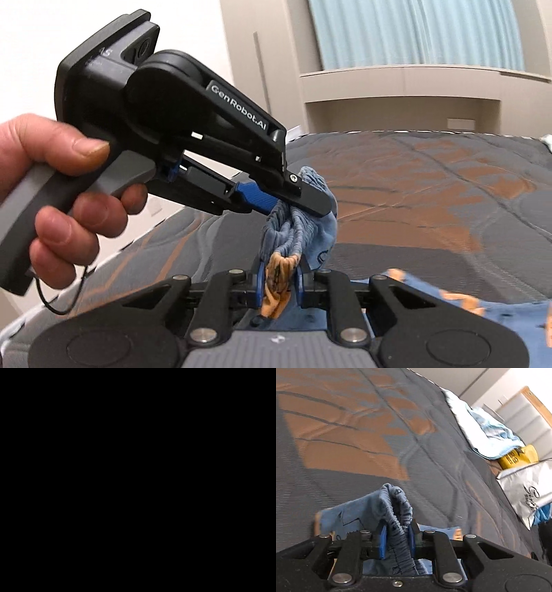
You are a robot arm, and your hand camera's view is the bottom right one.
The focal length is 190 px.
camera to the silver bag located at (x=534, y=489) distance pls 77.6 centimeters
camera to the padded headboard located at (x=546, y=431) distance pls 128.8 centimeters
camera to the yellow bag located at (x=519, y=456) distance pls 102.1 centimeters
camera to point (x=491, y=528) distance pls 60.2 centimeters
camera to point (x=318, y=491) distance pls 29.2 centimeters
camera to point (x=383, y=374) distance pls 77.0 centimeters
